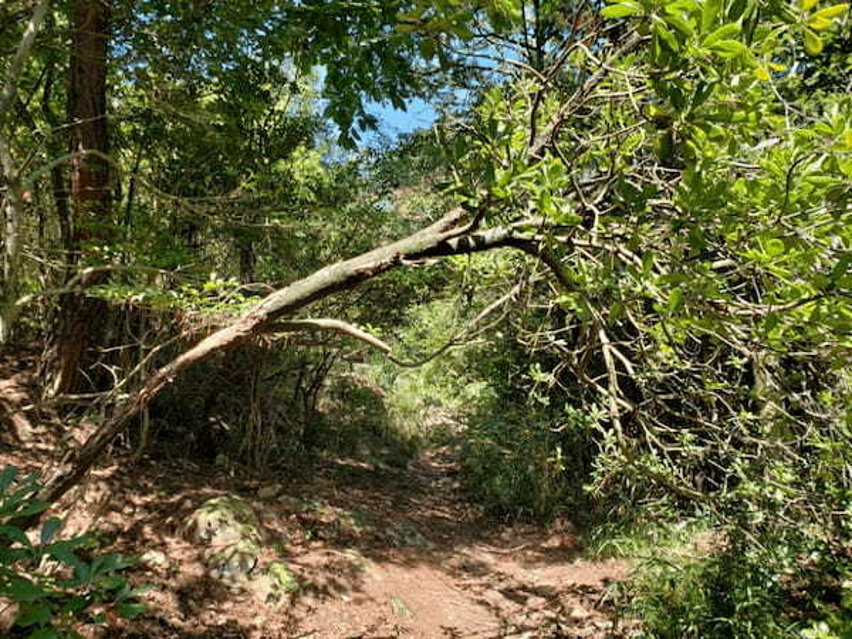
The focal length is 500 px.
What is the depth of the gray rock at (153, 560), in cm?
368.6
